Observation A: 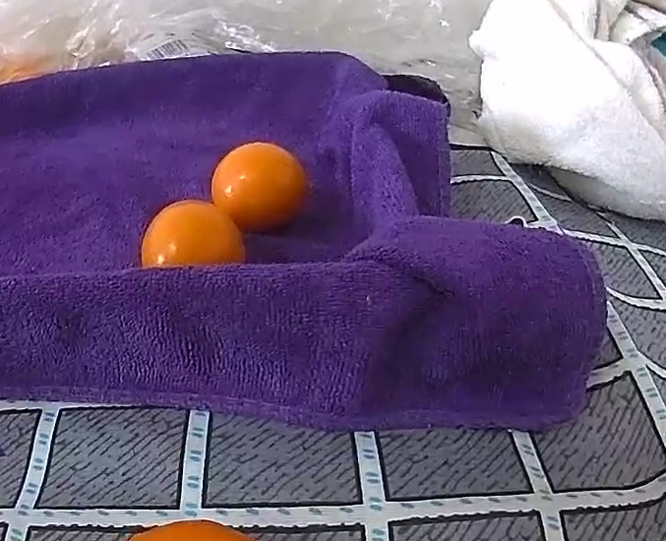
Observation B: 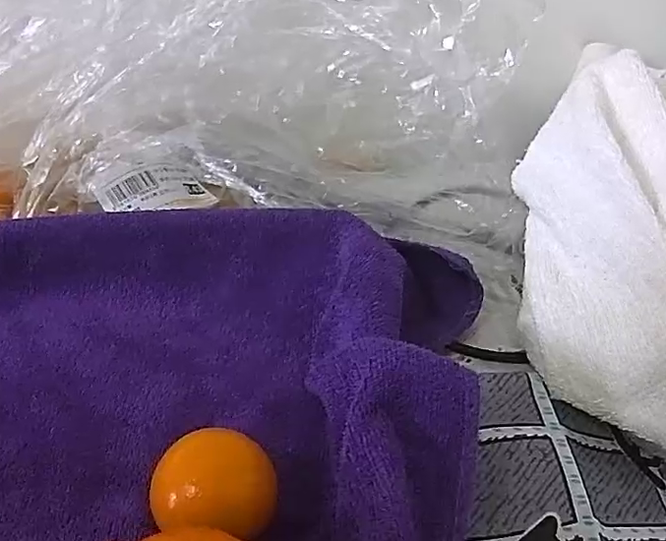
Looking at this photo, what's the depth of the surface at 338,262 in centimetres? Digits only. 23.4
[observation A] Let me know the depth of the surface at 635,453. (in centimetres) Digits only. 14.5
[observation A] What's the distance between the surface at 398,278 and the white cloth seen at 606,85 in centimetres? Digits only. 16.0
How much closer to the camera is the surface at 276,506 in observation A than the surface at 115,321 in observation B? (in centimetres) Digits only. 10.4
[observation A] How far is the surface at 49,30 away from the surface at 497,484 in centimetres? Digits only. 40.2
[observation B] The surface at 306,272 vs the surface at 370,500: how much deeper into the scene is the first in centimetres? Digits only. 10.7
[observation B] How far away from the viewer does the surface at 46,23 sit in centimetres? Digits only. 30.6
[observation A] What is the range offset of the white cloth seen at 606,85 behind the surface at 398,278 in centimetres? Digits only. 8.8
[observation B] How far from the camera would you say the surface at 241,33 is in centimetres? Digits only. 29.7
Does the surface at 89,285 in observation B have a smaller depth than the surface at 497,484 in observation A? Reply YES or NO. NO
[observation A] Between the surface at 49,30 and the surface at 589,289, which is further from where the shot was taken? surface at 49,30
